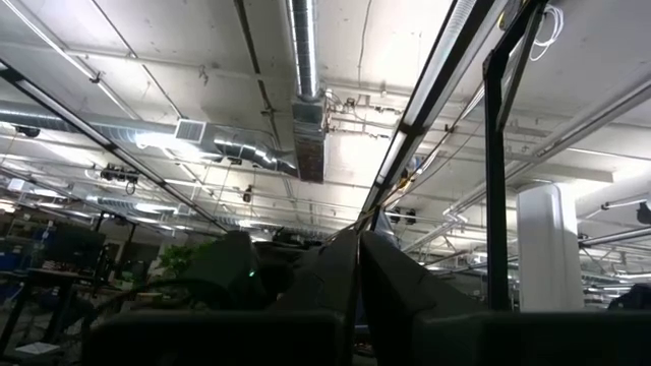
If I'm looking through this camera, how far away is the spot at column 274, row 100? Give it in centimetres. 283.2
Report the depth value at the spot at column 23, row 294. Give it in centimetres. 334.9
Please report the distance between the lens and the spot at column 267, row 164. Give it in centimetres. 330.8
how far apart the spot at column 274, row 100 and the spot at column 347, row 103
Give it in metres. 0.649
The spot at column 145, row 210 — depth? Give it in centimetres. 465.4
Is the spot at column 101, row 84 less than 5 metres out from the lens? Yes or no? Yes.
